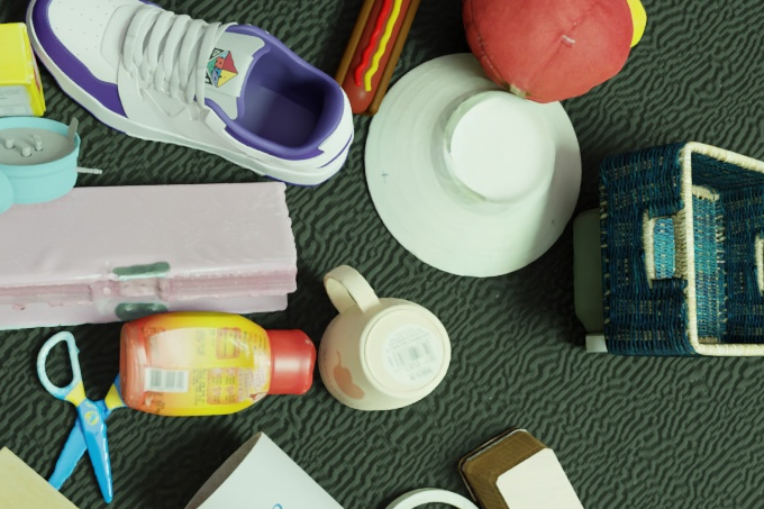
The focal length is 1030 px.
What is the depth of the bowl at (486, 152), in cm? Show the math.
Edges: (471, 55), (471, 277)
Real size ≈ 16.8 cm
Size in the image = 277 - 55 = 222 px
Distance from the camera = focal length * real size / size in the image = 1030 * 16.8 / 222 = 77.9 cm
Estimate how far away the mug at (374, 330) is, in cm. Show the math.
Edges: (351, 266), (351, 408)
Real size ≈ 10.0 cm
Size in the image = 408 - 266 = 142 px
Distance from the camera = focal length * real size / size in the image = 1030 * 10.0 / 142 = 72.5 cm
